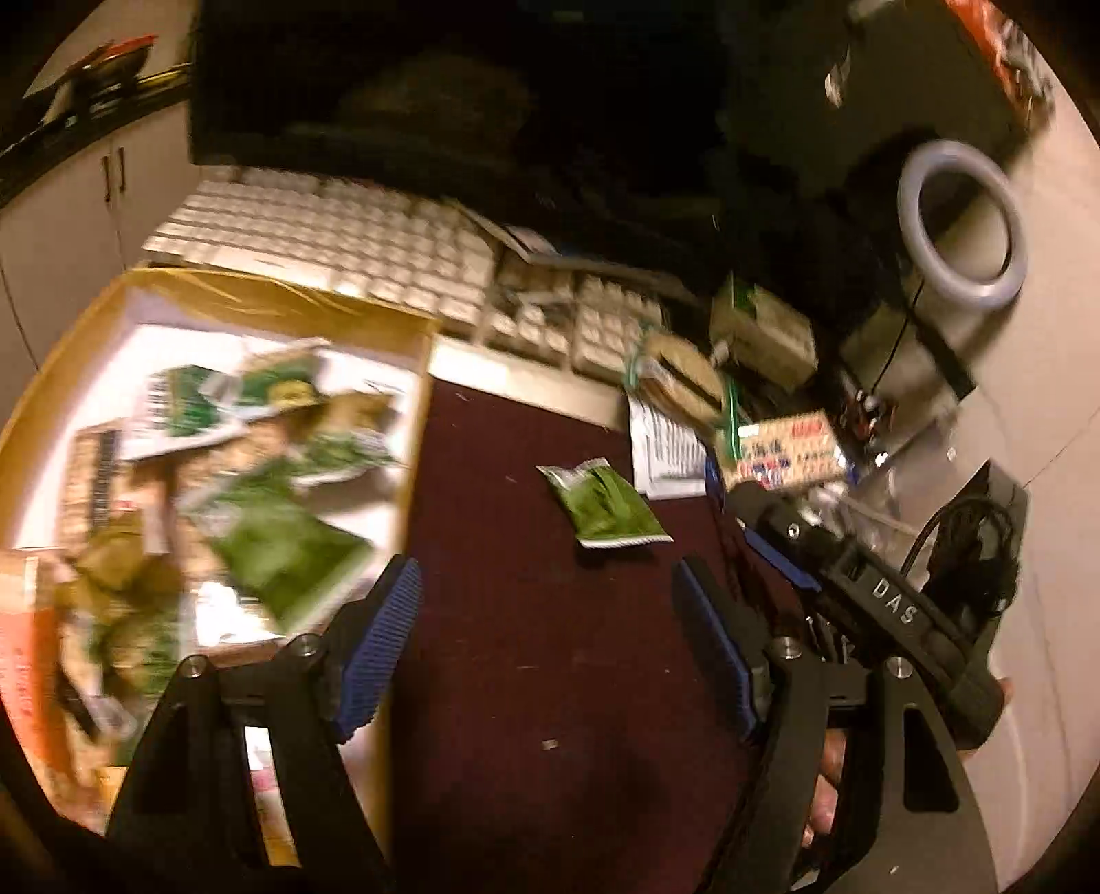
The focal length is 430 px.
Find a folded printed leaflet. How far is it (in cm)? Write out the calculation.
Location: (664, 448)
Opposite edges: (666, 415), (672, 498)
Apparent span = sqrt((672 - 666)^2 + (498 - 415)^2) = 83 px
Actual span: about 5.4 cm
Depth = focal length * actual span / apparent span = 430 * 5.4 / 83 = 28.0 cm
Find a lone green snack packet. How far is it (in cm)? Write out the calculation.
Location: (606, 506)
Opposite edges: (573, 526), (631, 485)
Apparent span = sqrt((631 - 573)^2 + (526 - 485)^2) = 71 px
Actual span: about 3.8 cm
Depth = focal length * actual span / apparent span = 430 * 3.8 / 71 = 23.0 cm
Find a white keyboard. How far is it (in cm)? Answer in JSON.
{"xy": [358, 241], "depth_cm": 24.4}
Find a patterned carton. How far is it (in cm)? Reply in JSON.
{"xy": [791, 451], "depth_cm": 26.8}
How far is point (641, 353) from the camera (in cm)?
27.0
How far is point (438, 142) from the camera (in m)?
0.250
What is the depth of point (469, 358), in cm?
25.8
